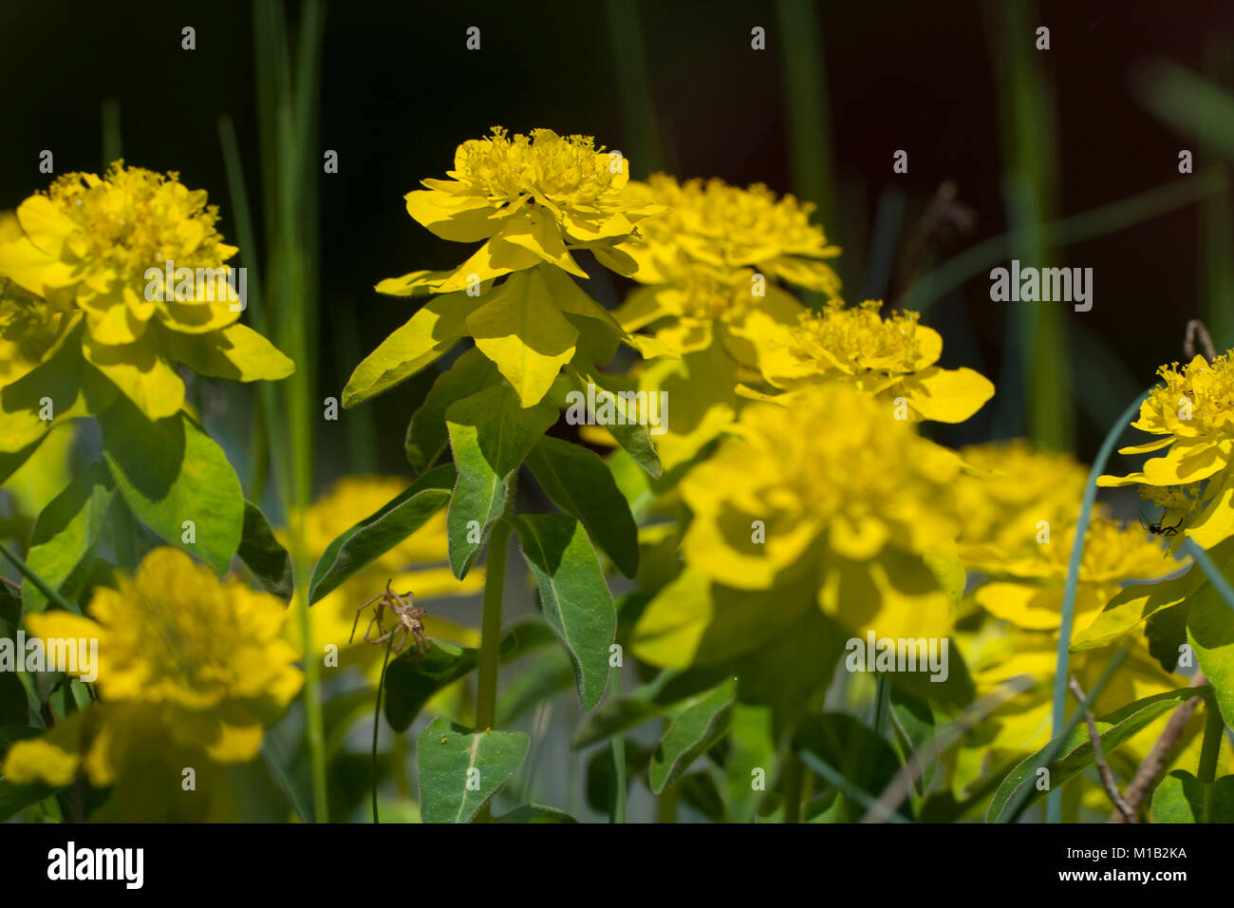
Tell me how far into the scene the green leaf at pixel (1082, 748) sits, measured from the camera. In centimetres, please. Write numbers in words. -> thirty-three centimetres
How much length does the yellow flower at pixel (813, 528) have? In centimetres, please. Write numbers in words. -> seven centimetres
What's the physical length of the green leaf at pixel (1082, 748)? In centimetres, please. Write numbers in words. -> five centimetres
